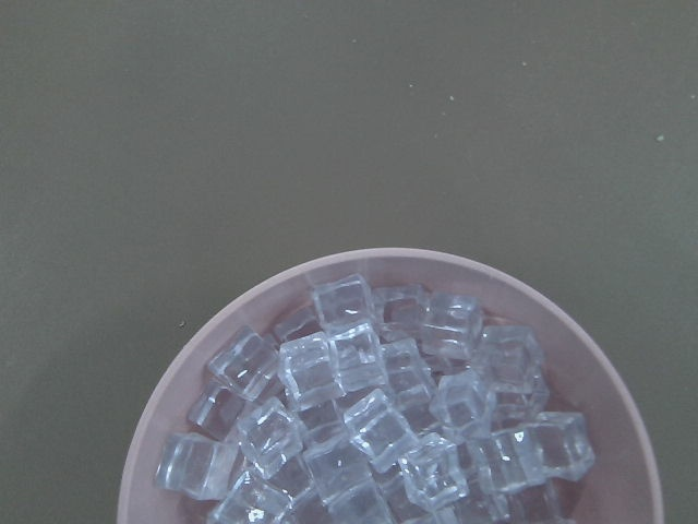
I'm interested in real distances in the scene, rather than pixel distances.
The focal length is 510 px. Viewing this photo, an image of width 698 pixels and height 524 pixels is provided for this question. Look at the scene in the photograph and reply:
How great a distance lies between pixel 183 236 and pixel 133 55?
111mm

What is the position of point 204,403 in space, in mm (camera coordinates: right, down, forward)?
(-60, 57, 211)

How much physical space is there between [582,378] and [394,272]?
0.089 m

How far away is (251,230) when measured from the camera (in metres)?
0.290

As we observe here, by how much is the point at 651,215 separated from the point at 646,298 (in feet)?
0.161

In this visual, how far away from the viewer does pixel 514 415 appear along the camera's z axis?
0.712 ft

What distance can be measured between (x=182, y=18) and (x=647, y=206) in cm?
29.6

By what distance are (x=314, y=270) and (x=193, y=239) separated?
0.390 feet

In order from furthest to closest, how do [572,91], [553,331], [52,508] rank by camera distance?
[572,91] → [52,508] → [553,331]

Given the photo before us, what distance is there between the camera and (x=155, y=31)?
298 millimetres

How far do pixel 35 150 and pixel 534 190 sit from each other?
0.289m

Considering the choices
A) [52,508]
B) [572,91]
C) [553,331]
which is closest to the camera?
[553,331]

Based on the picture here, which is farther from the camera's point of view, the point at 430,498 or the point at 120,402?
the point at 120,402

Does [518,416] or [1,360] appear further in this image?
[1,360]

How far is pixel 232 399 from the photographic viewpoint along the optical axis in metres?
0.214

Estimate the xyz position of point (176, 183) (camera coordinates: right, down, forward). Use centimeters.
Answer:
(-9.9, -4.6, 29.1)

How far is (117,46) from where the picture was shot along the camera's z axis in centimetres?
29.6

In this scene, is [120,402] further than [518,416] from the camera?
Yes

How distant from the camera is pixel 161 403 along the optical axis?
7.47 inches

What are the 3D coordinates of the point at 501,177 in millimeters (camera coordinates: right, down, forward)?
(89, -51, 297)

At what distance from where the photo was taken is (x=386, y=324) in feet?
0.742

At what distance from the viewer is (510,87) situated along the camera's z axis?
0.302 meters

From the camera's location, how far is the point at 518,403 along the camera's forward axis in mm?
216
